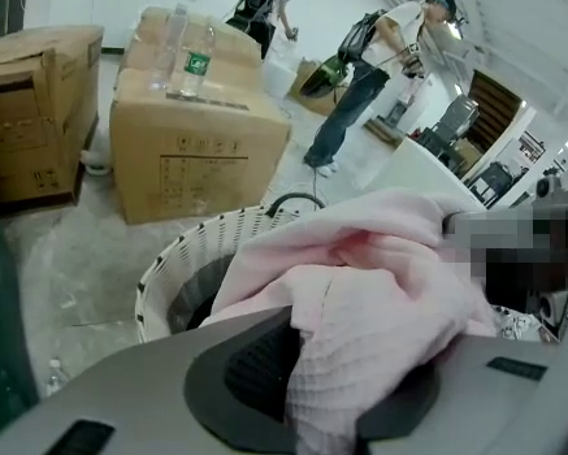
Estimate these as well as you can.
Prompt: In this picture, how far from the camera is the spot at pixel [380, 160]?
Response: 244.3 cm

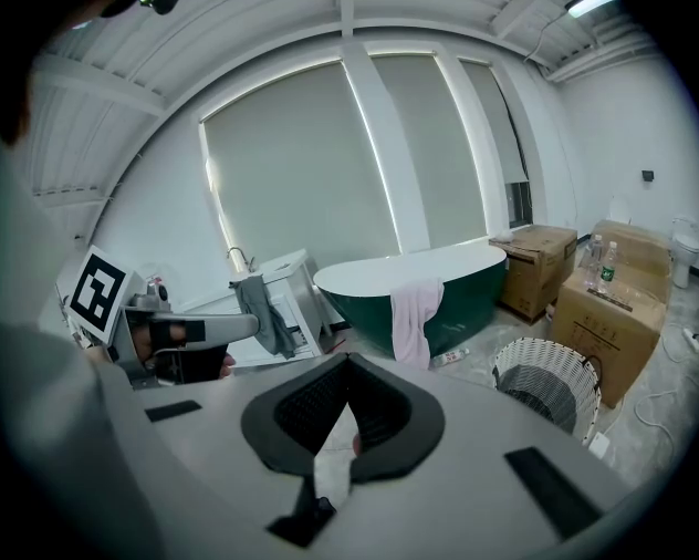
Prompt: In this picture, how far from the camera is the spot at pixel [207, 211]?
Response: 113.3 cm

